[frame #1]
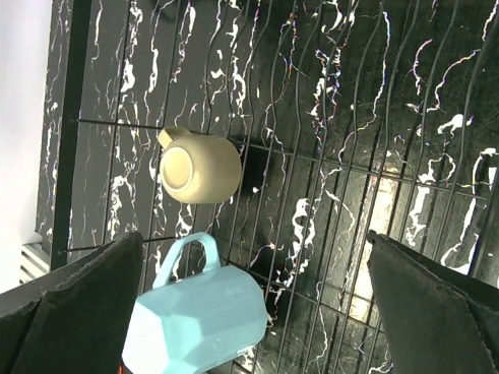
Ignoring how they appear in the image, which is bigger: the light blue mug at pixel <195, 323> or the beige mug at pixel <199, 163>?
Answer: The light blue mug.
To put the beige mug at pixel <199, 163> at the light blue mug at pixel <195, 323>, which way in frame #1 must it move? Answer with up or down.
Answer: Down.
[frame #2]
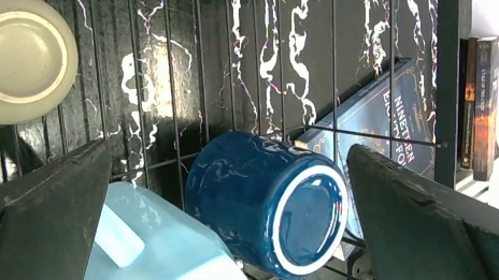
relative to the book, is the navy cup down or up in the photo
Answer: Down.
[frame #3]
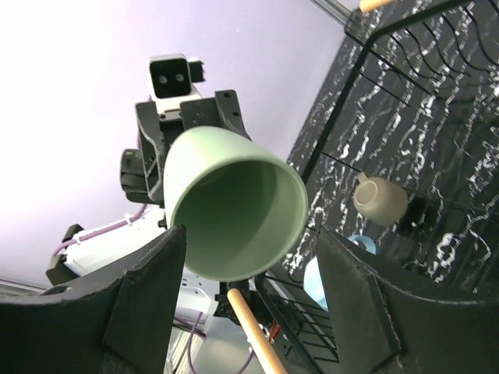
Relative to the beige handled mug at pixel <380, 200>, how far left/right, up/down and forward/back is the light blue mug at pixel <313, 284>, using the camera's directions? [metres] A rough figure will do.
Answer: Left by 0.10m, down by 0.10m, back by 0.04m.
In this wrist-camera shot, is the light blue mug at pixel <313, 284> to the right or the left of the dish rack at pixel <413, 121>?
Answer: Left.
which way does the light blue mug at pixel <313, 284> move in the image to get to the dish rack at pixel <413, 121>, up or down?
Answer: Up.
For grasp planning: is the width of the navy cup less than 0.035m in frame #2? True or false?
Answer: False.
